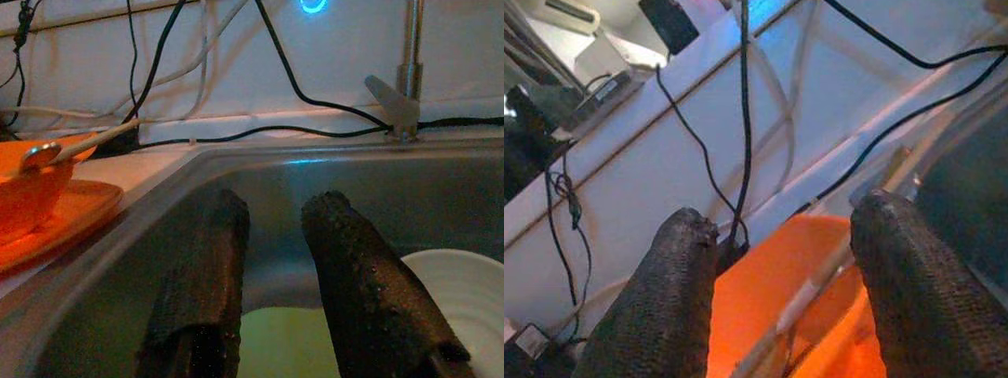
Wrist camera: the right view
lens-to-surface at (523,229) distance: 53.9 centimeters
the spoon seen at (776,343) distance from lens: 25.6 centimeters
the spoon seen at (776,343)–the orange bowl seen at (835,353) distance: 8.0 centimeters
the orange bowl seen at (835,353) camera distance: 18.2 centimeters
